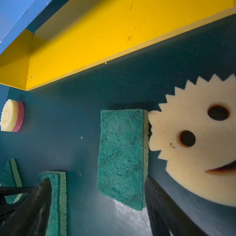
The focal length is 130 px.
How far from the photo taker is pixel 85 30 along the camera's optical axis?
0.271m

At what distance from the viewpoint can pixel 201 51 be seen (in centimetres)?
17.7

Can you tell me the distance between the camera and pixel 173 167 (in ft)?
0.467

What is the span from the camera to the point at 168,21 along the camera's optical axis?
0.187 m

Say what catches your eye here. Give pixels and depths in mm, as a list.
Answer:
- toothed smiley sponge (222, 142): 129 mm

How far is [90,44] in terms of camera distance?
0.849 ft

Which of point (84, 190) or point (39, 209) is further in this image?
point (84, 190)

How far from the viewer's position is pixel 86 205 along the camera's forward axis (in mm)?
236

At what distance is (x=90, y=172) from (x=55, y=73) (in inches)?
9.49

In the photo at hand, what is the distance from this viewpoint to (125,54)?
0.228 metres

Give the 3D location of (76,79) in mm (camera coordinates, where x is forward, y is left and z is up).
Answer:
(285, 95, 83)

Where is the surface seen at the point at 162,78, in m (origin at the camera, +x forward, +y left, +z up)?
(0.196, -0.059, 0.053)

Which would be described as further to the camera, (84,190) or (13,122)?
(13,122)

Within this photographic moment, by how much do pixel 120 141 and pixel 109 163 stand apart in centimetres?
3.4

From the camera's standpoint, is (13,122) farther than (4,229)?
Yes

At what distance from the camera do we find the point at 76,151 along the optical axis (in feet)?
0.856

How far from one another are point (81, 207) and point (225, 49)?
29.7 centimetres

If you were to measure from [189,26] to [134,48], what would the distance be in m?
0.074
